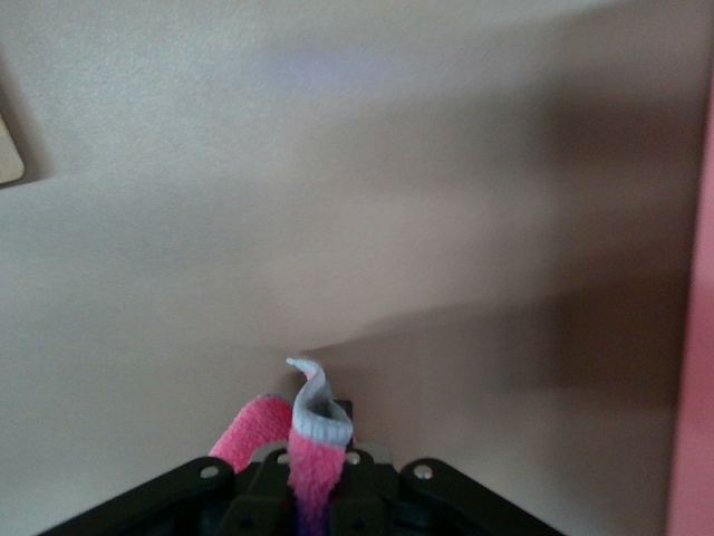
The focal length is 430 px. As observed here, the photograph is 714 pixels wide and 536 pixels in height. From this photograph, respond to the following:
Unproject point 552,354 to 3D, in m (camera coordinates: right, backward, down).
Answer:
(0.085, -0.188, 0.037)

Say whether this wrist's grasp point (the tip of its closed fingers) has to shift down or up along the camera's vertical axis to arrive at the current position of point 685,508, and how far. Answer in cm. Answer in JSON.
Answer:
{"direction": "down", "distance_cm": 5.4}

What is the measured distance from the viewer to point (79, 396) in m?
0.21

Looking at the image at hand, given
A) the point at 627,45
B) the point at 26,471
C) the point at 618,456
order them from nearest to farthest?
the point at 627,45, the point at 618,456, the point at 26,471

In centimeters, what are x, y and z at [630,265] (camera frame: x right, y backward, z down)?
(10.9, -17.2, -0.2)

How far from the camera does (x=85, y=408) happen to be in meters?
0.21

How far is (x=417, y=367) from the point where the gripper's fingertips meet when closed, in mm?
50

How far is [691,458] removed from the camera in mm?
194

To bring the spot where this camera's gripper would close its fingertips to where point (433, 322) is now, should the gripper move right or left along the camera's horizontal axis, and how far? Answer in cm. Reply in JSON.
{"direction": "right", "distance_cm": 4.2}

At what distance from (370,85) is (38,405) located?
0.22 meters

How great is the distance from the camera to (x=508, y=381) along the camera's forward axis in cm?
19.4

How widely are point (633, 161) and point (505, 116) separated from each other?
51 millimetres

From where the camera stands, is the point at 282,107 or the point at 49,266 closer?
the point at 282,107

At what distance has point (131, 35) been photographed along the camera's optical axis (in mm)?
151

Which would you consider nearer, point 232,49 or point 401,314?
point 232,49

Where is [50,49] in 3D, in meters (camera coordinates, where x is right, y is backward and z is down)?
(-0.111, -0.154, -0.079)

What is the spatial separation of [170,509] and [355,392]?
11.1 centimetres

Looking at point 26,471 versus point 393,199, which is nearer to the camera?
point 393,199

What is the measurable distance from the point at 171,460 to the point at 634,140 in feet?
0.83

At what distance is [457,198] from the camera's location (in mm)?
166

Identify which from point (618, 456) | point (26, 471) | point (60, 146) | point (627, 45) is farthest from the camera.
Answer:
point (26, 471)

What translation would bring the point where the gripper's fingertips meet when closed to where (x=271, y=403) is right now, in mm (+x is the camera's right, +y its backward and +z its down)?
(-26, -17, -4)

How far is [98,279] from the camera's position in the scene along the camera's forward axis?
185 millimetres

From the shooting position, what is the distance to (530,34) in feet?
0.48

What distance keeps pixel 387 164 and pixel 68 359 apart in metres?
0.17

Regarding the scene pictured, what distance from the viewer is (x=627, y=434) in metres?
0.20
